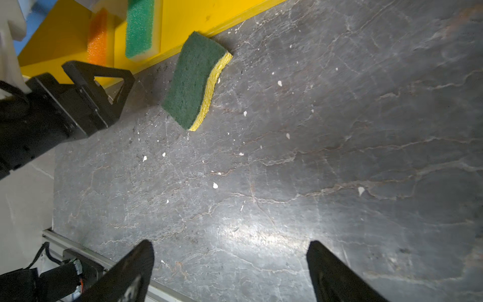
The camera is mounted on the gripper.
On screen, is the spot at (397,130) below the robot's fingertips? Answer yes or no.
No.
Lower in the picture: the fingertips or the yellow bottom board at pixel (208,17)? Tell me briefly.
The fingertips are lower in the picture.
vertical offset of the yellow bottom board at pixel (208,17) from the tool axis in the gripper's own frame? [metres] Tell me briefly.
It's 0.137m up in the gripper's frame.
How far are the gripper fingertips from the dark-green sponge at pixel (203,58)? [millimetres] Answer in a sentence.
The gap between the jaw tips and the dark-green sponge at pixel (203,58) is about 210mm.
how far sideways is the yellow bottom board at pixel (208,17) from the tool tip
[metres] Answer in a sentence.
Relative to the jaws, the side-to-side position of the yellow bottom board at pixel (208,17) is 0.027m left.
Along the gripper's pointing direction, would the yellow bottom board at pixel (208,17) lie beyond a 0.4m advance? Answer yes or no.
No.
